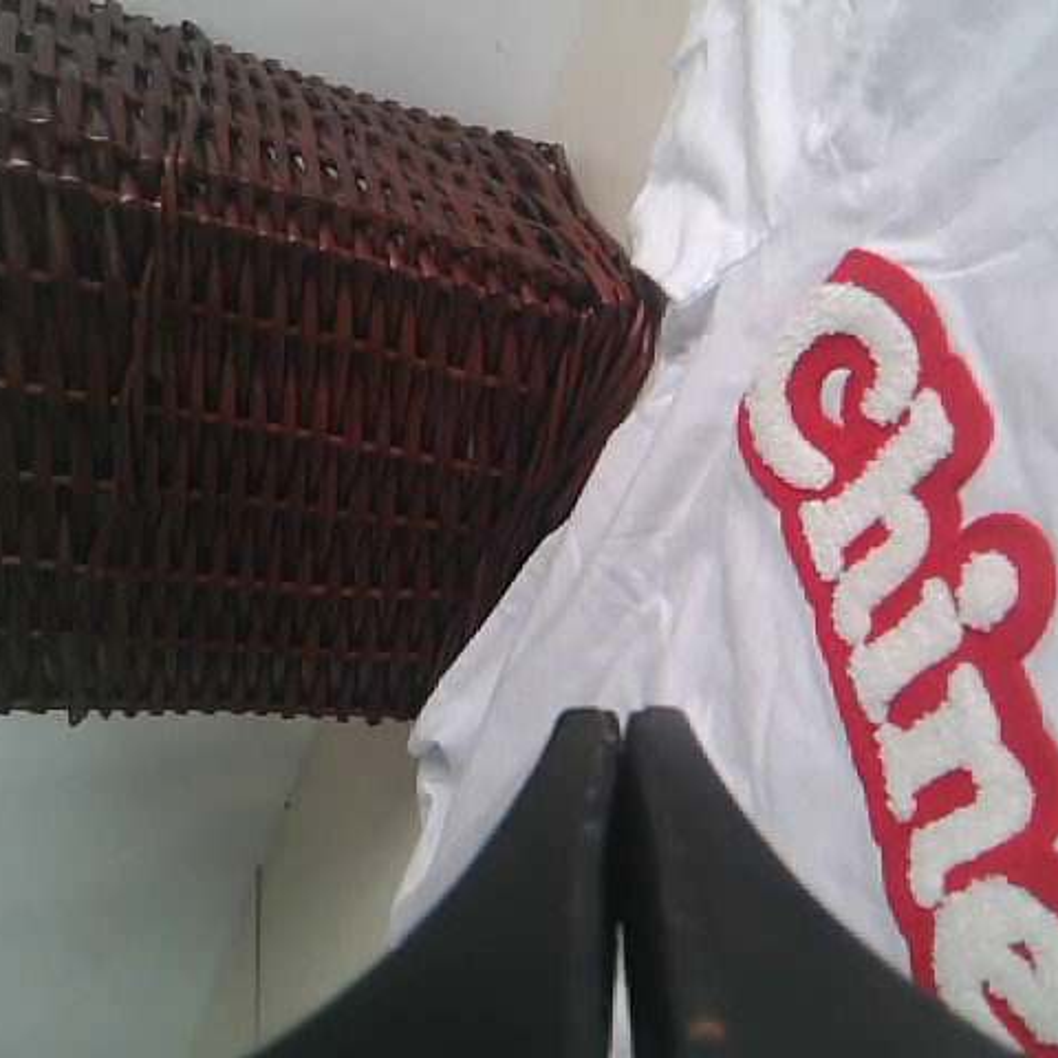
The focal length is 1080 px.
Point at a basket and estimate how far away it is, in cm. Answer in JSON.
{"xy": [283, 347], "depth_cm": 43.9}
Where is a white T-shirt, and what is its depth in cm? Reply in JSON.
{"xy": [979, 622], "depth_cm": 27.7}
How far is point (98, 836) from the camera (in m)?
0.808
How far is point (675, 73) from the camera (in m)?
0.493
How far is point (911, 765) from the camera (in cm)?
29.0
